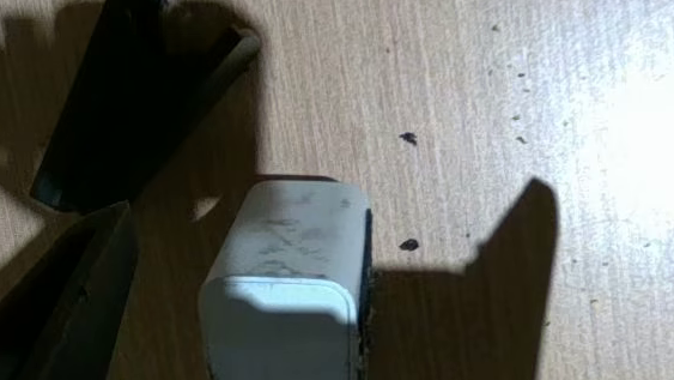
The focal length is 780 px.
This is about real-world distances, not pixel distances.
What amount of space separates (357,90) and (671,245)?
0.084 m

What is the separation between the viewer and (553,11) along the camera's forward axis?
0.180 meters

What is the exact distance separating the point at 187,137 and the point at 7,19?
0.177ft

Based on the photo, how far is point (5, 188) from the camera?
0.195 m

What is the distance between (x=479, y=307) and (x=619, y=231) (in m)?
0.038

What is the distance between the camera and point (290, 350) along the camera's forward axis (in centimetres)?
13.9

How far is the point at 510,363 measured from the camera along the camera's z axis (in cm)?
19.2

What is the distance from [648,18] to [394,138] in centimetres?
6.4

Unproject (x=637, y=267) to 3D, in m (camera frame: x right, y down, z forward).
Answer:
(0.073, 0.019, 0.186)

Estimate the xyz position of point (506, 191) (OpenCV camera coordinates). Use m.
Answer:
(0.041, 0.001, 0.186)

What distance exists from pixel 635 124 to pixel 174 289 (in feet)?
0.388

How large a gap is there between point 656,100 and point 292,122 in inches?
3.35

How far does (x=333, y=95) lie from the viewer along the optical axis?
186 mm

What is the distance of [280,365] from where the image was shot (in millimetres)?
140

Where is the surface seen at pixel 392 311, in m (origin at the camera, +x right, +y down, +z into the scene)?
(0.014, 0.030, 0.191)

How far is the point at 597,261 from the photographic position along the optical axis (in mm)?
186

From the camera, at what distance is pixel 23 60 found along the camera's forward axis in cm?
19.1

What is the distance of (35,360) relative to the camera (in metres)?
0.084
